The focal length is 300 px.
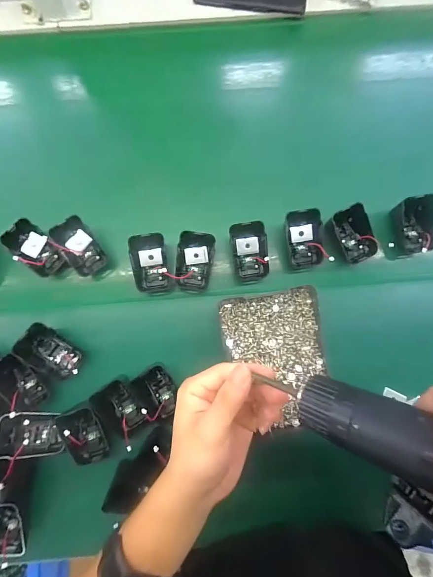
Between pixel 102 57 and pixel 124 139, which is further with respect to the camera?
pixel 124 139

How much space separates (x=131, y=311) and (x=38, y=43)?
15.82 inches

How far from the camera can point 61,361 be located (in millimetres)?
363

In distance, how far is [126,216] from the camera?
2.320 feet

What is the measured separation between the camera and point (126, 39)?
1.445ft

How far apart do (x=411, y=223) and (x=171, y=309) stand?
0.353 metres

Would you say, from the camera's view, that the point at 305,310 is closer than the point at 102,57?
Yes

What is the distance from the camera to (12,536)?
0.343m

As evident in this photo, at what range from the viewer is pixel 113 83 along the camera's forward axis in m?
0.482

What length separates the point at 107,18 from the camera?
0.433 m

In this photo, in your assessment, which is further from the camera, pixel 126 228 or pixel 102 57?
pixel 126 228

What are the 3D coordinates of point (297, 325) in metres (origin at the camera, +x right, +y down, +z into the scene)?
(0.095, 0.043, 0.351)

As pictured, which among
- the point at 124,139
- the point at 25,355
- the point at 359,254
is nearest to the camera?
the point at 25,355

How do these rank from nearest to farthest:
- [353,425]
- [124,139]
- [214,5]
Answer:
[353,425] < [214,5] < [124,139]

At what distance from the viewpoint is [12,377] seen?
14.17 inches

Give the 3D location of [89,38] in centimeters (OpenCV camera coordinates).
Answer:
(-18.3, -36.0, 43.2)

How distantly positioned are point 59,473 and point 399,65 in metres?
0.728

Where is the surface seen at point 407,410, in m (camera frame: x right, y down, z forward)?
(0.095, 0.061, 0.149)

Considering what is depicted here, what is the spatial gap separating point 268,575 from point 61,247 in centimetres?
39.3

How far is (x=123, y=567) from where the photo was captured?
0.241m

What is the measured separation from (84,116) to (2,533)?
59.7 cm

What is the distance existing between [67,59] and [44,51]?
3.1cm

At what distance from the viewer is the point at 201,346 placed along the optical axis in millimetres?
449
